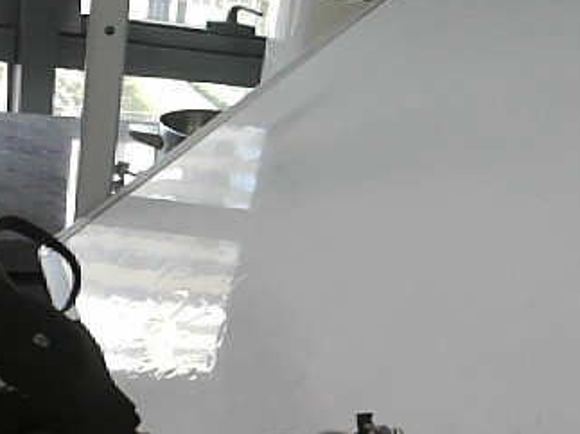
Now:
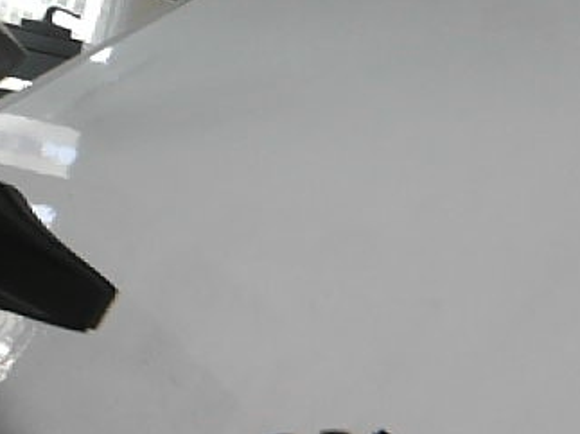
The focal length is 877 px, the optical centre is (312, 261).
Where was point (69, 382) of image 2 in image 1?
out of view
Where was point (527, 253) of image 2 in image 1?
out of view
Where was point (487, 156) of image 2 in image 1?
out of view
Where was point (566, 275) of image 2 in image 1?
out of view
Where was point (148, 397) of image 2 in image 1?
out of view
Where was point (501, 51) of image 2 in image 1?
out of view
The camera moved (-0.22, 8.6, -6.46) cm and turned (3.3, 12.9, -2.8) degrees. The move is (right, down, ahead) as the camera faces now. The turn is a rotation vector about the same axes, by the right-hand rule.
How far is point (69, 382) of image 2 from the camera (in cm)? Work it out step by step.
Same point in image 1: out of view, so can't triangulate
Depth by eye ≈ 53.4 cm
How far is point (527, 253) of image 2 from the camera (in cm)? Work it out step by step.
Same point in image 1: out of view, so can't triangulate
Depth by eye ≈ 48.4 cm
